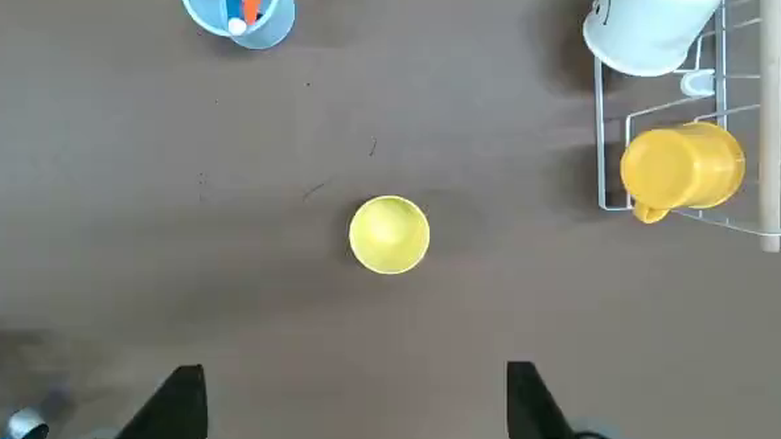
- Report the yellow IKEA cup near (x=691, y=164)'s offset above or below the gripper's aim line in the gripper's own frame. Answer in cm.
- 4.3 cm up
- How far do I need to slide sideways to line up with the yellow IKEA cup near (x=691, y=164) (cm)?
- 24.3 cm right
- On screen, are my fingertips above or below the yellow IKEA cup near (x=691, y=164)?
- below
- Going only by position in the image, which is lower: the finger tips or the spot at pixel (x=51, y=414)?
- the spot at pixel (x=51, y=414)
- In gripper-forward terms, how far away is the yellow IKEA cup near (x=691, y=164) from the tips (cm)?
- 24.7 cm
